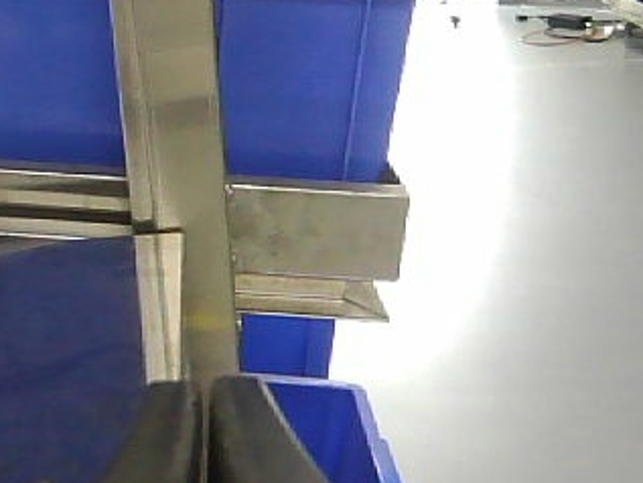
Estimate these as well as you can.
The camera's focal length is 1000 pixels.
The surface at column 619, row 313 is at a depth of 2.36 metres.
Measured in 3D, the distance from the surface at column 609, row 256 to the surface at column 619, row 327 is 0.38 metres.
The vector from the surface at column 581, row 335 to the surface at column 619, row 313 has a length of 0.15 metres.
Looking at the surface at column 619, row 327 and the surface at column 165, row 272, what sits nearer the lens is the surface at column 165, row 272.
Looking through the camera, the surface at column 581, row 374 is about 2.12 metres away.
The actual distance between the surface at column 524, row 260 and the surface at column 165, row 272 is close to 2.13 metres.
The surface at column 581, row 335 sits 2.27 metres from the camera.
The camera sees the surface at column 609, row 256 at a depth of 2.64 metres.
